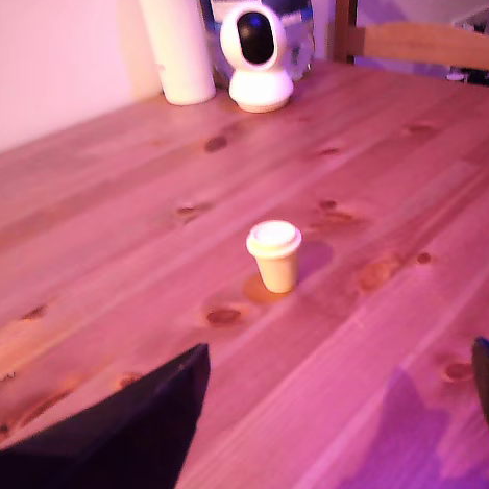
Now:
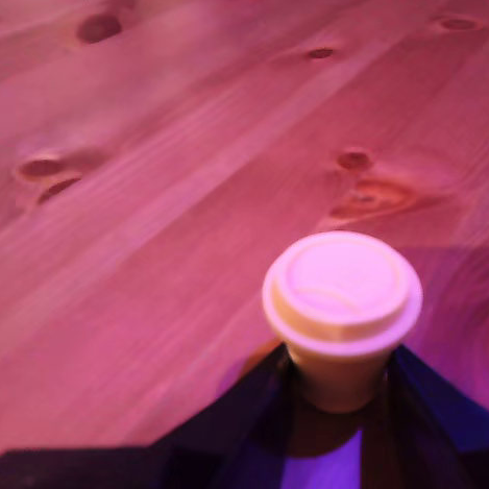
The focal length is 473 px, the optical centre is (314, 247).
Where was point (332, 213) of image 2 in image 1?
[309, 226]
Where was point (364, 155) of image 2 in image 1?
[333, 202]
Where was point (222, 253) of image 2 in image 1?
hidden
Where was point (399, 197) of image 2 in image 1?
[344, 219]
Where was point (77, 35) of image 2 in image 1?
[204, 148]
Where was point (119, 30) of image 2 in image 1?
[226, 144]
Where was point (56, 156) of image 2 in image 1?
[191, 206]
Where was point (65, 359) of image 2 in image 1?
[191, 274]
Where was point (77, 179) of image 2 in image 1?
[200, 214]
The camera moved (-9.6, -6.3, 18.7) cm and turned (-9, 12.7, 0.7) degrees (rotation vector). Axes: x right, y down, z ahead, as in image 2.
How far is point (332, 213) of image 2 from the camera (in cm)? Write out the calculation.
Match in image 1: (309, 226)
Lens distortion: small
With the camera's turn undone = (309, 226) rotated by (9, -12.7, -0.7) degrees = (200, 149)
Disparity in x = 200 − 332 = -132 px
Pixels from centre = 200 − 314 = -114 px
Depth = (focal length × move right − pixels from centre × move ahead) ÷ disparity = (473 × (-9.6) − (-114) × 18.7) ÷ (-132) = (-4540.8 − (-2131.8)) ÷ (-132) = -2409 ÷ (-132) = 18.2 cm
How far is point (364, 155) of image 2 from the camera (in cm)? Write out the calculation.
Match in image 1: (333, 202)
Lens distortion: small
With the camera's turn undone = (333, 202) rotated by (9, -12.7, -0.7) degrees = (225, 124)
Disparity in x = 225 − 364 = -139 px
Pixels from centre = 225 − 314 = -89 px
Depth = (focal length × move right − pixels from centre × move ahead) ÷ disparity = (473 × (-9.6) − (-89) × 18.7) ÷ (-139) = (-4540.8 − (-1664.3)) ÷ (-139) = -2876.5 ÷ (-139) = 20.7 cm
